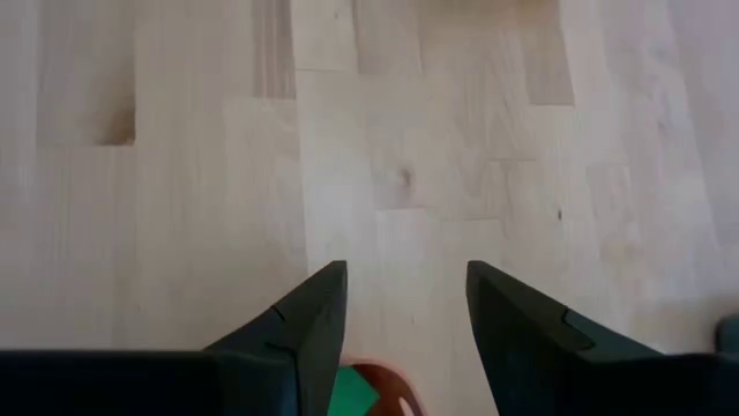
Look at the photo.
> What is the direct line distance between the green block at column 360, row 393 and point column 601, row 294? (in centimeters)
About 20.4 centimeters
> For this photo, is the green block at column 360, row 393 or point column 601, row 294 closer to the camera?
The green block at column 360, row 393
> Let me know the depth of point column 404, row 245. (in centimeters)
About 25.1 centimeters
> need distance point column 382, row 341 to point column 464, row 21
(in centimeters)
About 25.0 centimeters
> quick check: point column 621, row 173 or point column 382, row 341 closer to cam?
Point column 382, row 341
> Which is the more faraway one, point column 540, row 326 or point column 513, row 84?
Point column 513, row 84
> what depth is point column 464, row 21 at
(in centimeters)
About 29.6 centimeters
